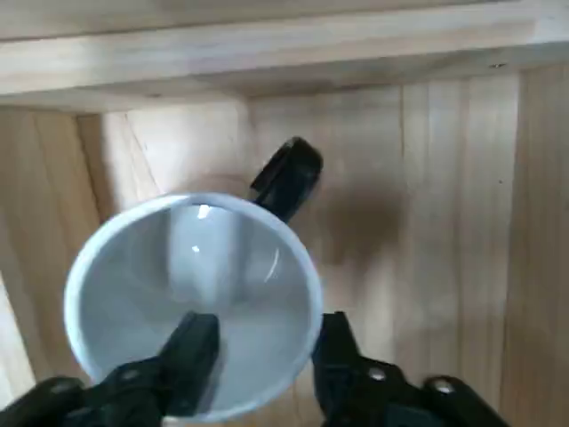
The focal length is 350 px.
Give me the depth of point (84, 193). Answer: Approximately 7.7 inches
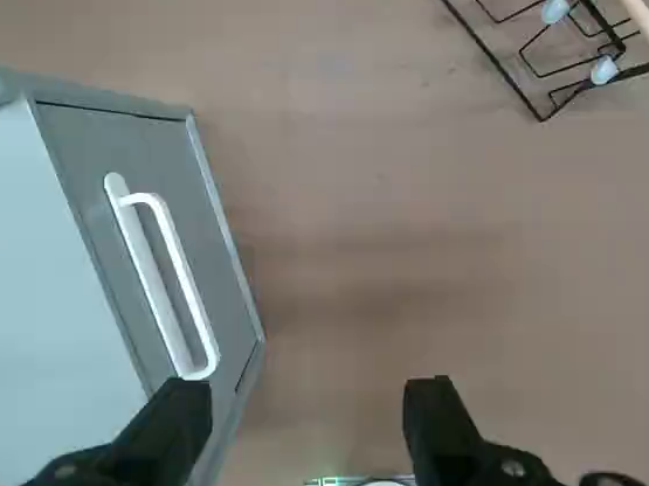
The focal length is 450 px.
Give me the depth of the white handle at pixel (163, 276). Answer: Approximately 15.5 inches
